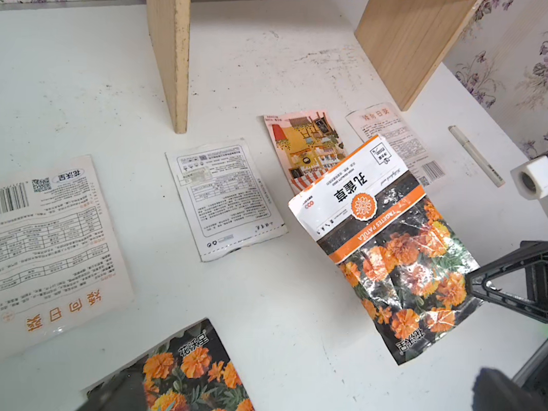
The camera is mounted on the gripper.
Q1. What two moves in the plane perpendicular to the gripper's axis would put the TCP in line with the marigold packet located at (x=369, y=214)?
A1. 5.3 cm right, then 6.7 cm down.

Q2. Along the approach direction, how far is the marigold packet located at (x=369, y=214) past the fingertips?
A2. 20.3 cm.

